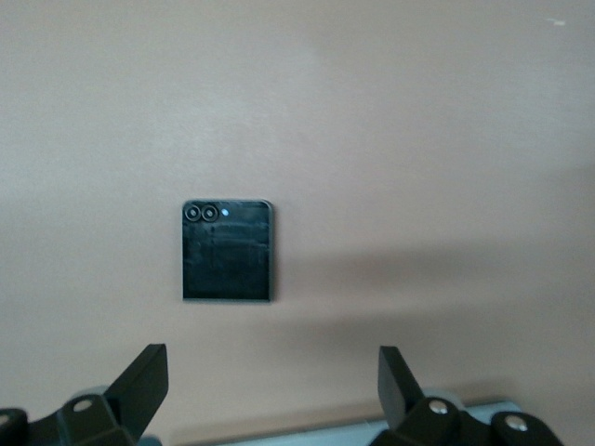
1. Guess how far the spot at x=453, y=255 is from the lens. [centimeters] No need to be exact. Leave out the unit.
29
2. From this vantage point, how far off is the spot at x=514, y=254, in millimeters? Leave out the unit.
286
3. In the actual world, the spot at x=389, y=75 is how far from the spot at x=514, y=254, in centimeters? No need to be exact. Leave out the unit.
17
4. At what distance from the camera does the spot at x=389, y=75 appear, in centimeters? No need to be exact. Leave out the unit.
28
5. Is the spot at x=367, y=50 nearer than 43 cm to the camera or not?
yes
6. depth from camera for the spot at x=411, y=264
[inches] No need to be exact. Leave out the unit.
11
